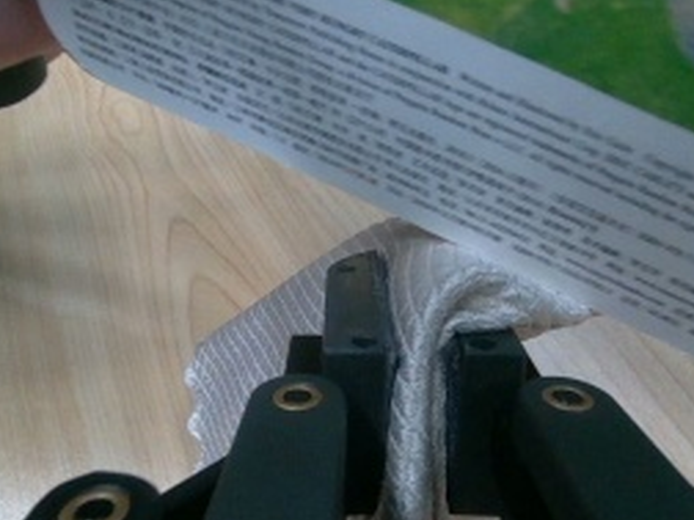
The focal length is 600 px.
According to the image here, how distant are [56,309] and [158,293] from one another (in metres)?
0.03

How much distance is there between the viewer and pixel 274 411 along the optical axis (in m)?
0.07

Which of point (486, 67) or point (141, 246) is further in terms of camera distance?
point (141, 246)

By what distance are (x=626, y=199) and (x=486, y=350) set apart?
0.03 meters

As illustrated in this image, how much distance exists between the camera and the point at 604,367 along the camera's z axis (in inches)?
7.17

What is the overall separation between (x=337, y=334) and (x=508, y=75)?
3.8 cm

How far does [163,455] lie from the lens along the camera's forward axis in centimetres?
16.7

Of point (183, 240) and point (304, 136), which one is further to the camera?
point (183, 240)

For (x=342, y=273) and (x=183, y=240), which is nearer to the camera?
(x=342, y=273)

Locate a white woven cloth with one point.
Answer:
[265, 339]

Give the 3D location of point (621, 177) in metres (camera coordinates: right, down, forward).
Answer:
(0.032, -0.010, 0.070)

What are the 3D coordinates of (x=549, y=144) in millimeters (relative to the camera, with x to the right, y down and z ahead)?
(24, -14, 71)

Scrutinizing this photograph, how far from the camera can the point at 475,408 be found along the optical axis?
0.258ft

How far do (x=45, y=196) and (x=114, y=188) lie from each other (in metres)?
0.03

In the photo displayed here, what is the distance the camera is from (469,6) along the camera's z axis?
0.06m

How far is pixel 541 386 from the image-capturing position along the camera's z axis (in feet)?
0.24

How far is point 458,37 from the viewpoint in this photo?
67 mm

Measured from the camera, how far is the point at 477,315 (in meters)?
0.09
